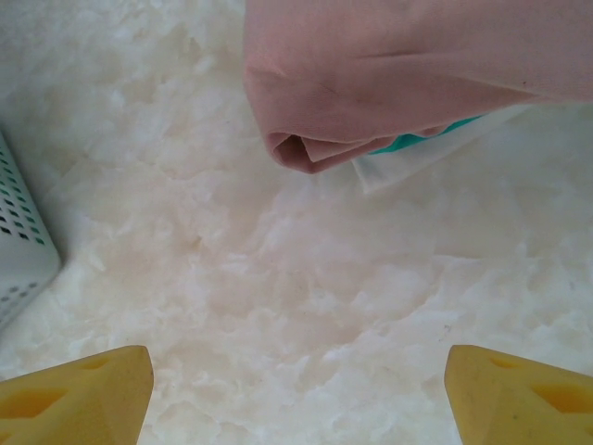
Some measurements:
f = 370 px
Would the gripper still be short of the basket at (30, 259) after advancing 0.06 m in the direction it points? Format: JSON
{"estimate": true}
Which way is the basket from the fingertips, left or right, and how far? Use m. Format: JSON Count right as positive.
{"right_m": -0.189}
